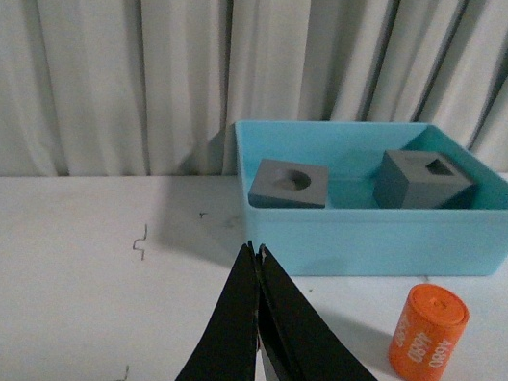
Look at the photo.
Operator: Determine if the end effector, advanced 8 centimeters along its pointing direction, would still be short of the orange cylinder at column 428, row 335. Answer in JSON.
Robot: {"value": true}
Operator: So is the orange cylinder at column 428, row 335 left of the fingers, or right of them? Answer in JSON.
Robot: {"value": "right"}
